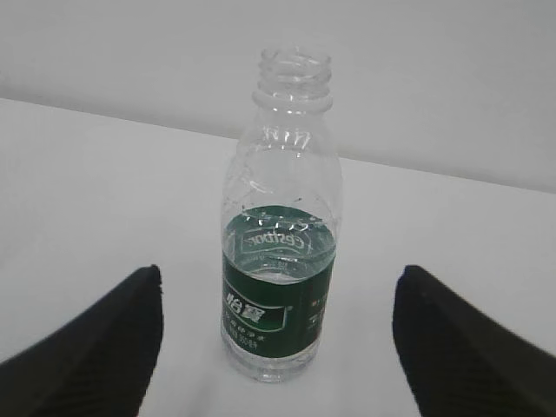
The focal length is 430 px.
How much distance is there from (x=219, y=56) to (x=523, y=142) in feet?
1.082

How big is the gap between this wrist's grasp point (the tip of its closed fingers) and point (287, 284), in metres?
0.074

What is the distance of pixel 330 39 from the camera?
0.422 m

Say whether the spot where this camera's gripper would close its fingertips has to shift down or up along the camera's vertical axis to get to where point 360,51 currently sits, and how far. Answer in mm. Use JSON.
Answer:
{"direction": "up", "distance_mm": 165}

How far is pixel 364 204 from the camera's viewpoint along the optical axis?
1.304 feet

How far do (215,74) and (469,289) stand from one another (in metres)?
0.327

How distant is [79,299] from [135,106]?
0.294 meters

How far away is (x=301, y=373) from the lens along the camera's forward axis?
244mm

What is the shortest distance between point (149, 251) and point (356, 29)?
0.916 ft

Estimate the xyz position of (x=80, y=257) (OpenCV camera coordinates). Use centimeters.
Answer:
(-14.3, 4.7, 30.8)

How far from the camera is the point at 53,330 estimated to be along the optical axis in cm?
25.6

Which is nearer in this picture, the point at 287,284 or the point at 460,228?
the point at 287,284

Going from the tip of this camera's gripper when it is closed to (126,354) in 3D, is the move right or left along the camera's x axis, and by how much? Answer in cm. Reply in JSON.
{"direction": "left", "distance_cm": 3.2}

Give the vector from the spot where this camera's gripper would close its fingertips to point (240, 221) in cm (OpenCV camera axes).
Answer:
(-1.7, -1.2, 7.1)

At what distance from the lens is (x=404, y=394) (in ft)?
0.791

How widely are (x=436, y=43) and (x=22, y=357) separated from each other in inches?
16.49

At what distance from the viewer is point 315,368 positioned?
9.82 inches

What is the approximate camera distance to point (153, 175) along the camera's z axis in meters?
0.407

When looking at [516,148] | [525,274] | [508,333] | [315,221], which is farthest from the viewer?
[516,148]

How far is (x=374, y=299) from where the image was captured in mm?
299

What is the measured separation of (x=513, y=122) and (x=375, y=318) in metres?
0.275

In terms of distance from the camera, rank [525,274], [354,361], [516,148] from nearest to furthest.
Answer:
[354,361], [525,274], [516,148]

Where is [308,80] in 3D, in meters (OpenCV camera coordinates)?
(0.011, -0.043, 0.165)

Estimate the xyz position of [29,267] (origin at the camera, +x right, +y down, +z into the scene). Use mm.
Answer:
(-172, 52, 296)

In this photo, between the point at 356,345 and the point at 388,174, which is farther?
the point at 388,174

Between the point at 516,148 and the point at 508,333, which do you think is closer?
the point at 508,333

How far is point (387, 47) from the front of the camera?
41.6 centimetres
